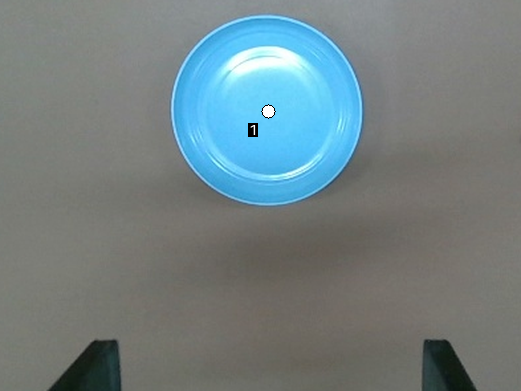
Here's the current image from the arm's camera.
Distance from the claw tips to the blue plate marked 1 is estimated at 402 millimetres.
